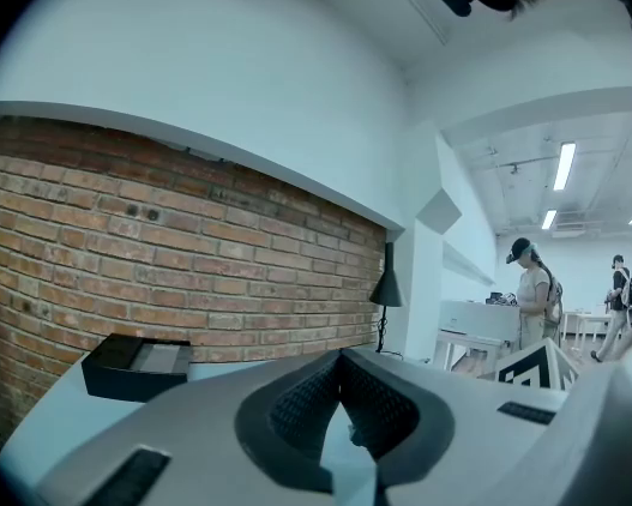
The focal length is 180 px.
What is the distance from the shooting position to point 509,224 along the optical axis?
3249 mm

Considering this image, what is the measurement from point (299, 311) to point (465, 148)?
2.906 m

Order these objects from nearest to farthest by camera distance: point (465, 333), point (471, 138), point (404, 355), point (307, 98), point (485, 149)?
1. point (307, 98)
2. point (404, 355)
3. point (471, 138)
4. point (465, 333)
5. point (485, 149)

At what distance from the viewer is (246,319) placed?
572 mm

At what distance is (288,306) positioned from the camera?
25.90 inches

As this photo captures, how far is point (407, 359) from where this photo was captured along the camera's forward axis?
741 millimetres

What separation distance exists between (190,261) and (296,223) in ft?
1.277

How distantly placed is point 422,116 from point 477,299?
11.096 ft

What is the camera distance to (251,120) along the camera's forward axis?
0.478m

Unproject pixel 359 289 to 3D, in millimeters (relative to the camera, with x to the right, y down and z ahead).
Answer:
(211, 181, 858)

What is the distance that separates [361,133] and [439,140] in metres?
0.526

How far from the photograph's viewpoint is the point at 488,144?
60.52 inches

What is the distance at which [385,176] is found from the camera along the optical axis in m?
0.822

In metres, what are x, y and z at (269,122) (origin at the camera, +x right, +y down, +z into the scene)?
(-0.159, -0.414, 0.510)

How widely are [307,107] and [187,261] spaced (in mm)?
677

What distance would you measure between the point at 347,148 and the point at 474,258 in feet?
7.555

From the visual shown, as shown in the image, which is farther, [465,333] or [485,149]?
[485,149]

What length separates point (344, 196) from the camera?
0.669 metres

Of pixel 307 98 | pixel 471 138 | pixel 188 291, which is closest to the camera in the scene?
pixel 188 291

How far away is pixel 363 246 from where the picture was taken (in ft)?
2.936

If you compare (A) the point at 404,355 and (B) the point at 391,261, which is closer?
(B) the point at 391,261

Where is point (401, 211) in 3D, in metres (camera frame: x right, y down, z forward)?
(0.445, -0.225, 0.876)

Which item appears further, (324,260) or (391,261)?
(324,260)
